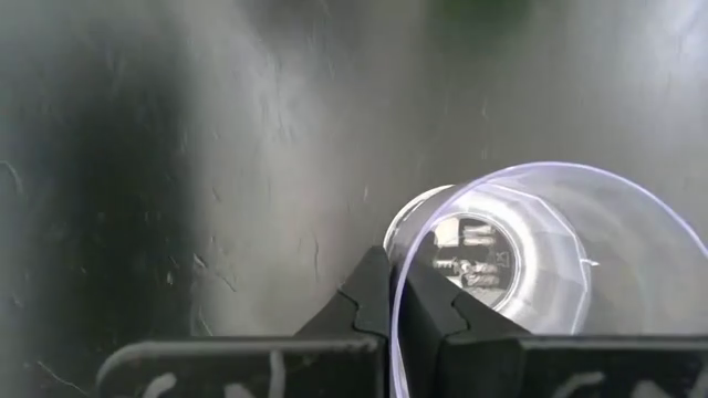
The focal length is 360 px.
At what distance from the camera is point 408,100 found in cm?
21.0

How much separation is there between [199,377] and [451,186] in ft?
0.590

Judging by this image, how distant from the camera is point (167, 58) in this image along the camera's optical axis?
21.5cm

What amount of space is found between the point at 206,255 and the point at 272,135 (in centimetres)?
7.6

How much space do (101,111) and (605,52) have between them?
0.304m

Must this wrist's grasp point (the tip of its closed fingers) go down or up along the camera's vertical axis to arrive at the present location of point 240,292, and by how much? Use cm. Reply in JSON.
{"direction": "down", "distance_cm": 2.8}

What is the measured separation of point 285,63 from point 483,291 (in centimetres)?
16.7

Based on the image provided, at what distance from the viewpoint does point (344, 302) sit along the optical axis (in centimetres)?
7.0

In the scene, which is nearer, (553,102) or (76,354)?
(76,354)

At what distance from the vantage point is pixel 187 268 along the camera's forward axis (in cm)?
19.1

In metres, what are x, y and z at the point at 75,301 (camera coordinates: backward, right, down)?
(-0.187, -0.149, 0.052)

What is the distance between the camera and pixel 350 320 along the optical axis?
0.063 meters

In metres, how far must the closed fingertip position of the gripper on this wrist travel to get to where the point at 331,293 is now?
0.087

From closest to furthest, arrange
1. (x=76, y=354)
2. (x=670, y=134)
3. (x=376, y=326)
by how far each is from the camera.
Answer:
(x=376, y=326), (x=76, y=354), (x=670, y=134)

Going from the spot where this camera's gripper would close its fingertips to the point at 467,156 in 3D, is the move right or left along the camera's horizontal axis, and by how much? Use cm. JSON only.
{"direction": "right", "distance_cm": 5.3}

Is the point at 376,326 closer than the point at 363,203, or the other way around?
the point at 376,326

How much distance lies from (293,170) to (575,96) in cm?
17.1

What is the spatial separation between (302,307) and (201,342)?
157 millimetres

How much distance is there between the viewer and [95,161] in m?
0.202

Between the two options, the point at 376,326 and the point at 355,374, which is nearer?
the point at 355,374

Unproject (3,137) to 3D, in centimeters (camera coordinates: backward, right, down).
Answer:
(-20.5, -20.3, -3.8)

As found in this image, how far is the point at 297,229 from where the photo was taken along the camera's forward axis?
195mm

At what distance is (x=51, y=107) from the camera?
0.208 metres

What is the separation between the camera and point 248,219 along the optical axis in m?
0.196

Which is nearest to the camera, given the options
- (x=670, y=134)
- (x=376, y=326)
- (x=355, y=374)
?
(x=355, y=374)

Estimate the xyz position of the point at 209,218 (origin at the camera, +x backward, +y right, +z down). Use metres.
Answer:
(-0.196, -0.081, 0.008)

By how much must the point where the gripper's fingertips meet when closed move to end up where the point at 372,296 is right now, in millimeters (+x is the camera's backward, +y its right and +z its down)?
(37, -7, 0)
